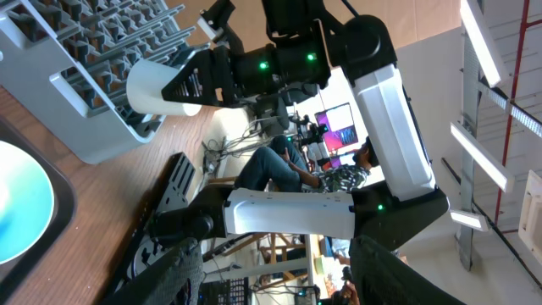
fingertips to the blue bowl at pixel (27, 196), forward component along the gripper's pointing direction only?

17.4 centimetres.

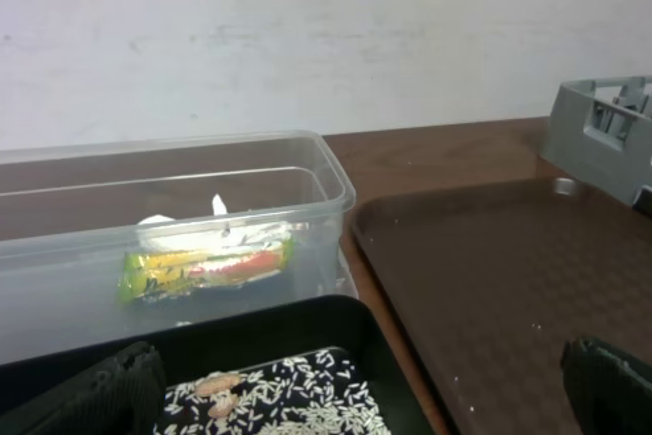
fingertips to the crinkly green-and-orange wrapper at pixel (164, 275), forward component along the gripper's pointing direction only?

14.3 centimetres.

